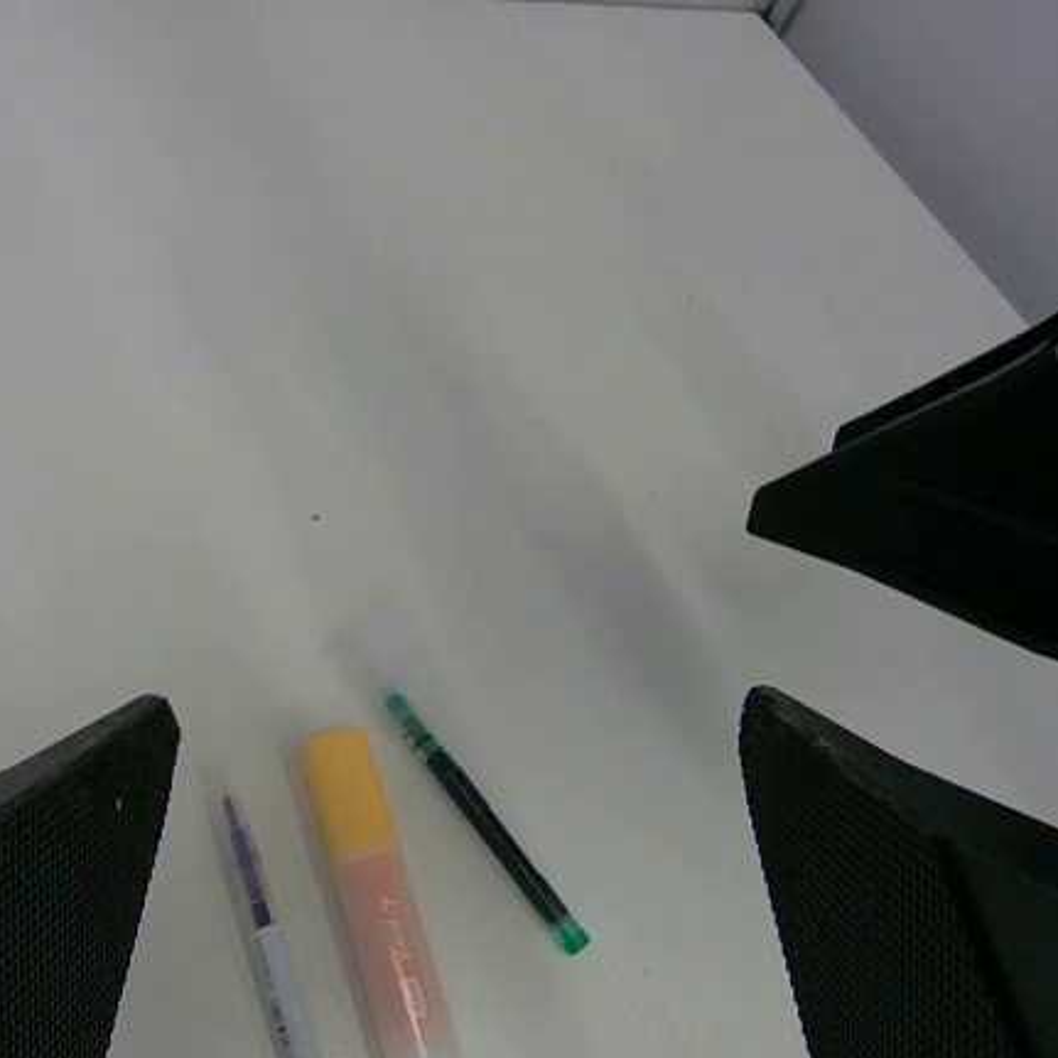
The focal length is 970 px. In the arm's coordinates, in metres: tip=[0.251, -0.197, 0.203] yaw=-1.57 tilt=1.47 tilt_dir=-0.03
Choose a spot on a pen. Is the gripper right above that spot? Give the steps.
Pen: at (268, 958)
Spot straight below the gripper: (265, 971)
Error right in the picture ≈ 0.000 m
Error up in the picture ≈ 0.004 m
Picture right, in the arm's axes = (cos(yaw), sin(yaw)) = (cos(-1.57), sin(-1.57)) = (0.001, -1.000)
Picture up, in the arm's axes = (-sin(yaw), cos(yaw)) = (1.000, 0.001)
Move = error right × picture right + error up × picture up = 0.000 × (0.001, -1.000) + 0.004 × (1.000, 0.001) = (0.004, 0.000) m
Target = tip + move = (0.251, -0.197) + (0.004, 0.000) = (0.255, -0.197) m
Length of the move = √(0.004² + 0.000²) = 0.004 m
Lined up (within 0.02 m)? 0.004 < 0.02, so yes
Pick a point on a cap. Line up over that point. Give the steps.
Cap: at (339, 762)
Spot straight below the gripper: (265, 971)
Error right in the picture ≈ 0.016 m
Error up in the picture ≈ 0.067 m
Picture right, in the arm's axes = (cos(yaw), sin(yaw)) = (cos(-1.57), sin(-1.57)) = (0.001, -1.000)
Picture up, in the arm's axes = (-sin(yaw), cos(yaw)) = (1.000, 0.001)
Move = error right × picture right + error up × picture up = 0.016 × (0.001, -1.000) + 0.067 × (1.000, 0.001) = (0.067, -0.016) m
Target = tip + move = (0.251, -0.197) + (0.067, -0.016) = (0.318, -0.213) m
Length of the move = √(0.067² + (-0.016)²) = 0.069 m
Lined up to begin with (within 0.02 m)? 0.069 ≥ 0.02, so no
